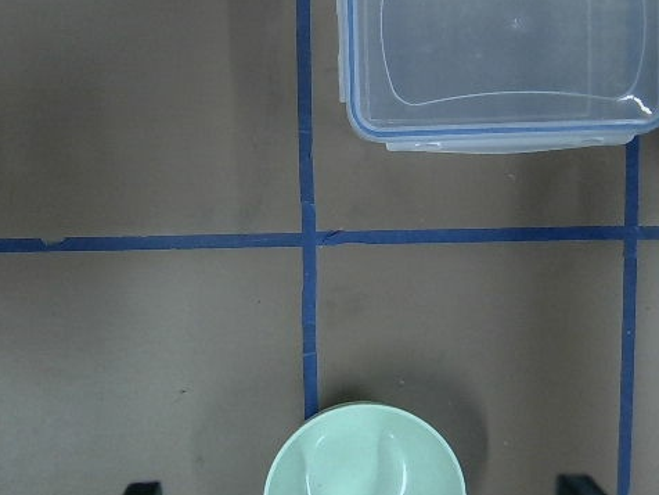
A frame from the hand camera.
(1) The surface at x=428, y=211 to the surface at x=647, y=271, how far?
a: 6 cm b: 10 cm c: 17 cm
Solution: c
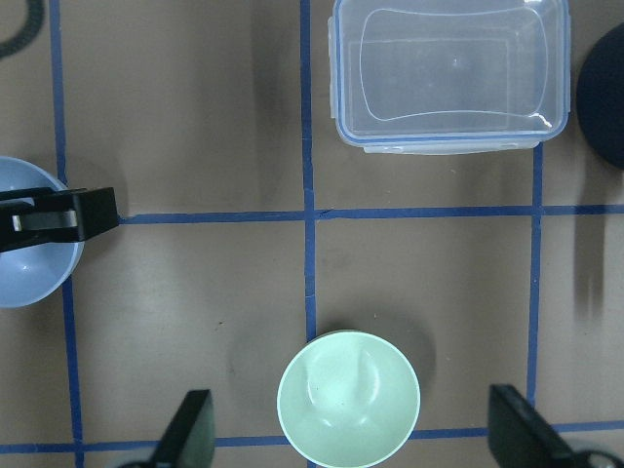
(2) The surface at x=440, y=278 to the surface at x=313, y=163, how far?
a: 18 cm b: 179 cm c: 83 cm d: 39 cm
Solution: a
